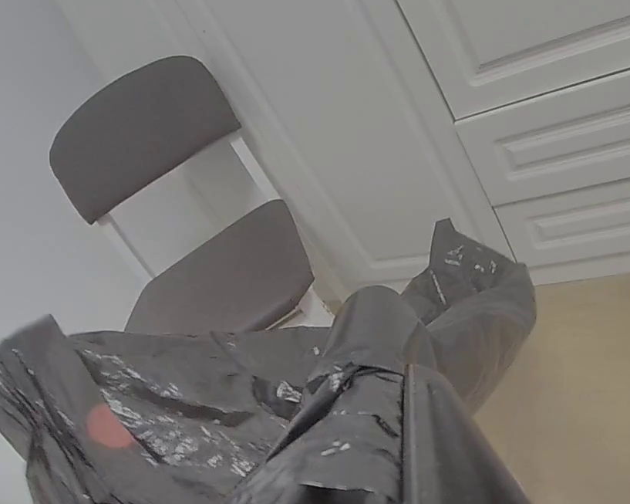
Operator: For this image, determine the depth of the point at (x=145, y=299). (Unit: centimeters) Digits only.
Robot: 79.2
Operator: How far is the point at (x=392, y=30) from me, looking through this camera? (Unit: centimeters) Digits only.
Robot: 53.3
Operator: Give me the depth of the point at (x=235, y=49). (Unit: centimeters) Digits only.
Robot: 69.4
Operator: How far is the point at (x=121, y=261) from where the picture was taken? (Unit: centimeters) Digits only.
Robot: 117.9
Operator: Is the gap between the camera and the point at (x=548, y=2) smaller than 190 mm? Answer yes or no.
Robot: no
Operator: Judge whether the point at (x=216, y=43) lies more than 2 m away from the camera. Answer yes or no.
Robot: no
